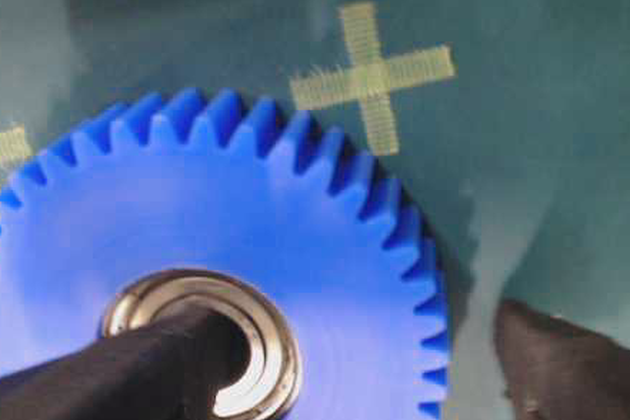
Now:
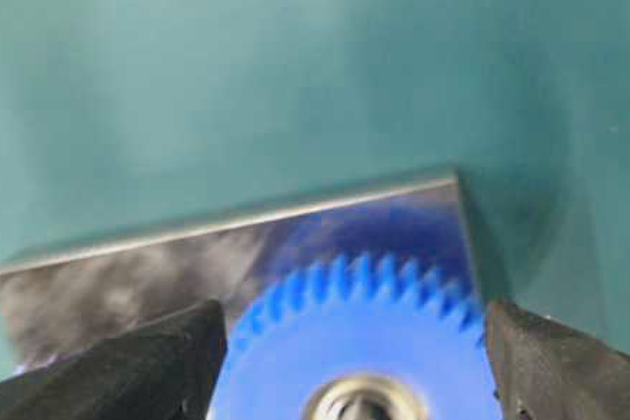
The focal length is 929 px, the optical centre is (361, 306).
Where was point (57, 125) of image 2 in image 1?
out of view
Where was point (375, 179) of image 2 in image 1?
out of view
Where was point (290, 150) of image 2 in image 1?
out of view
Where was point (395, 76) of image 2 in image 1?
out of view
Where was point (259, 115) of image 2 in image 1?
out of view
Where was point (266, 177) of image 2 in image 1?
out of view
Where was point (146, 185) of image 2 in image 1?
out of view
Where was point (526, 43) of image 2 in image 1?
out of view
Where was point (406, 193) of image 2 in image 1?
out of view
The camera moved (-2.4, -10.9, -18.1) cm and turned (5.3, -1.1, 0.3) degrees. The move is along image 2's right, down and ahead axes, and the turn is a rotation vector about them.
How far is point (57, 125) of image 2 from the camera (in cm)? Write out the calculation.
Same point in image 1: out of view, so can't triangulate
Depth by eye: about 29.7 cm
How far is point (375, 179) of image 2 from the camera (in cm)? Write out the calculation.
Same point in image 1: out of view, so can't triangulate
Depth by eye: about 29.5 cm
